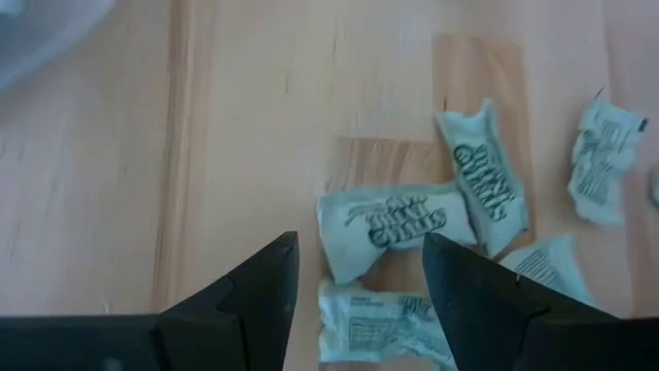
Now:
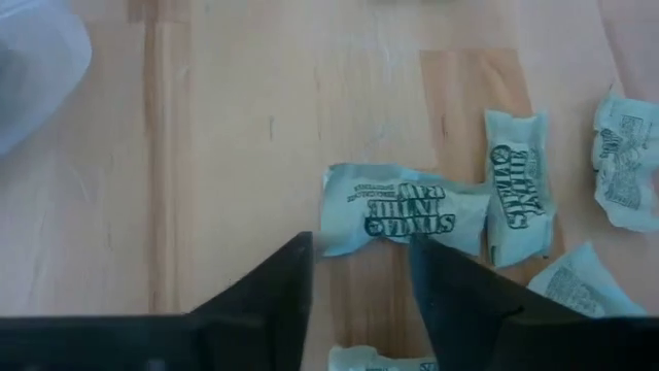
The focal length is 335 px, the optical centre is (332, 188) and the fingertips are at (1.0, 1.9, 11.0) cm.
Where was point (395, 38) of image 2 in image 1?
[413, 18]
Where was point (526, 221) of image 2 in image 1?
[503, 210]
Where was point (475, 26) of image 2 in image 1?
[488, 17]
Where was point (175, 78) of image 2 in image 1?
[200, 24]
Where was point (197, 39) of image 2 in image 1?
out of view
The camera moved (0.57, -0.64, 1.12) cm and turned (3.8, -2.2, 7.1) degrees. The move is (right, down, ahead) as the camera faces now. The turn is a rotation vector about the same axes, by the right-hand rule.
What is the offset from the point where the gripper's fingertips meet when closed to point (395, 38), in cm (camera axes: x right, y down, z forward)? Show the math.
In image 1: (413, 18)
Lens distortion: small
Corrected for the turn = (413, 18) rotated by (-3.8, 2.2, -7.1) degrees = (404, 35)
Disparity in x = 404 - 395 = 9 px, too small to triangulate
Depth by eye ≈ 13.2 cm
Right of the camera = (x - centre x) × depth / focal length = (395 - 332) × 13.2 / 335 = 2.5 cm
Down from the camera = (y - centre y) × depth / focal length = (38 - 188) × 13.2 / 335 = -5.9 cm
Offset = (right, down, depth) - fingertips = (2.5, -5.9, 13.2) - (1.0, 1.9, 11.0) = (1.5, -7.8, 2.2) cm
Would closing now pinch that exact spot? no
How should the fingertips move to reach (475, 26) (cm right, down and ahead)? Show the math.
In image 1: (488, 17)
Lens distortion: small
Corrected for the turn = (488, 17) rotated by (-3.8, 2.2, -7.1) degrees = (478, 23)
Disparity in x = 478 - 475 = 3 px, too small to triangulate
Depth by eye ≈ 13.7 cm
Right of the camera = (x - centre x) × depth / focal length = (475 - 332) × 13.7 / 335 = 5.8 cm
Down from the camera = (y - centre y) × depth / focal length = (26 - 188) × 13.7 / 335 = -6.6 cm
Offset = (right, down, depth) - fingertips = (5.8, -6.6, 13.7) - (1.0, 1.9, 11.0) = (4.8, -8.5, 2.7) cm
Would closing now pinch that exact spot? no
